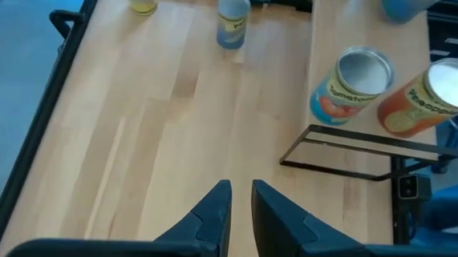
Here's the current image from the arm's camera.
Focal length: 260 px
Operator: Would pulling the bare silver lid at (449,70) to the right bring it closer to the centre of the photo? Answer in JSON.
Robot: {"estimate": "no"}
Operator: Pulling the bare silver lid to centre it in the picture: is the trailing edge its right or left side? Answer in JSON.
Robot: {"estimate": "right"}
